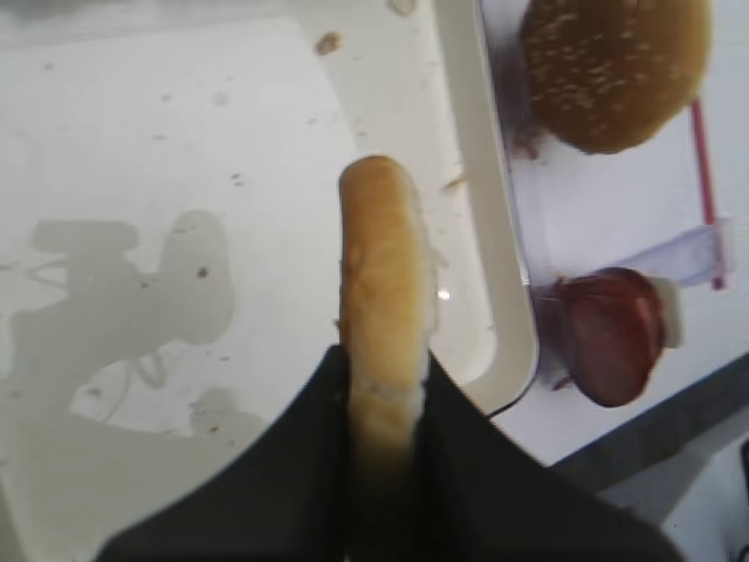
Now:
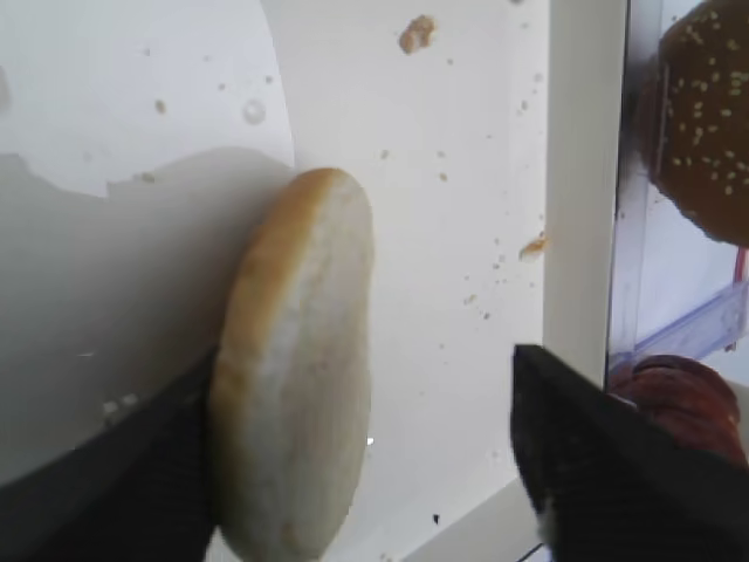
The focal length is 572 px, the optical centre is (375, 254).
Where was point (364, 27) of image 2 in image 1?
[289, 43]
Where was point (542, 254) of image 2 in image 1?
[462, 190]
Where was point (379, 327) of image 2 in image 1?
[330, 235]
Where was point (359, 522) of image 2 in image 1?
hidden
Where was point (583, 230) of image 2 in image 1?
[487, 164]
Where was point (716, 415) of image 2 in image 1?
[625, 296]
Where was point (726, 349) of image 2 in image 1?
[714, 285]
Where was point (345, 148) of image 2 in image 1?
[287, 115]
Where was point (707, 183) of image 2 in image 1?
[555, 110]
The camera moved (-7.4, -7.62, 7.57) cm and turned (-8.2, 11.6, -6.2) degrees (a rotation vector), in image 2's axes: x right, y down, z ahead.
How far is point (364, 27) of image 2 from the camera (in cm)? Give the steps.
Match in image 1: (289, 43)
Lens distortion: small
Without the rotation = (289, 43) rotated by (8.2, -11.6, 6.2) degrees = (186, -86)
Shift in x = 186 − 364 = -178 px
Pixels from centre = 186 − 375 = -189 px
Depth = (focal length × move right − pixels from centre × move ahead) ÷ shift = (572 × (-7.4) − (-189) × 7.57) ÷ (-178) = (-4232.8 − (-1430.73)) ÷ (-178) = -2802.07 ÷ (-178) = 15.7 cm
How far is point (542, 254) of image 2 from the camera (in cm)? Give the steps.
Match in image 1: (462, 190)
Lens distortion: small
Without the rotation = (462, 190) rotated by (8.2, -11.6, 6.2) degrees = (357, 110)
Shift in x = 357 − 542 = -185 px
Pixels from centre = 357 − 375 = -18 px
Depth = (focal length × move right − pixels from centre × move ahead) ÷ shift = (572 × (-7.4) − (-18) × 7.57) ÷ (-185) = (-4232.8 − (-136.26)) ÷ (-185) = -4096.54 ÷ (-185) = 22.1 cm
